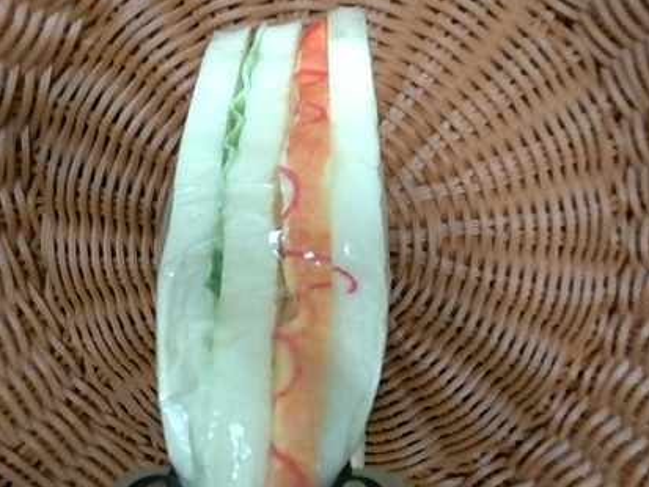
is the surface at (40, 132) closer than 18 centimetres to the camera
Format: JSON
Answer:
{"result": false}
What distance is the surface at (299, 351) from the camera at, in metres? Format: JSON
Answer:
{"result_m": 0.126}
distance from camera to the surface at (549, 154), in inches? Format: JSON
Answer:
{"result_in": 8.2}
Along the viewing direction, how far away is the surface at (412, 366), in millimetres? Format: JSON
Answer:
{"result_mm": 231}
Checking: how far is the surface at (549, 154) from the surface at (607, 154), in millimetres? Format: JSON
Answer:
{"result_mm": 21}
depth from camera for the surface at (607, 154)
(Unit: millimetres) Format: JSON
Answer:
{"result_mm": 211}
